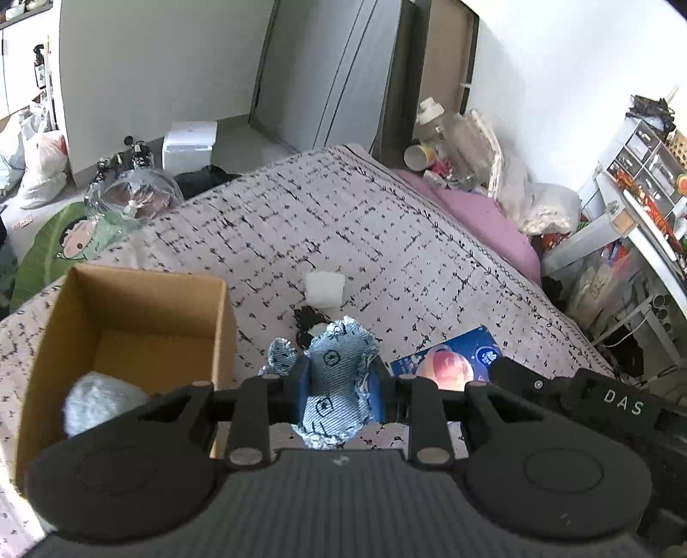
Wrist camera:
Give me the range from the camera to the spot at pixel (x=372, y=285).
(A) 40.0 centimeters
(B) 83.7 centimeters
(A)
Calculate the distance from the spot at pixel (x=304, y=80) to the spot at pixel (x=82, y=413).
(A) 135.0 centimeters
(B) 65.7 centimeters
(A)
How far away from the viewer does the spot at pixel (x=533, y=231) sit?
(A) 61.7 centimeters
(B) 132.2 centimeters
(A)
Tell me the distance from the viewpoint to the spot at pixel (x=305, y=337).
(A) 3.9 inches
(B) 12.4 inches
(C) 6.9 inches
(B)
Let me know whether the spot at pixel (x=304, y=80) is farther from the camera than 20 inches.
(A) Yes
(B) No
(A)
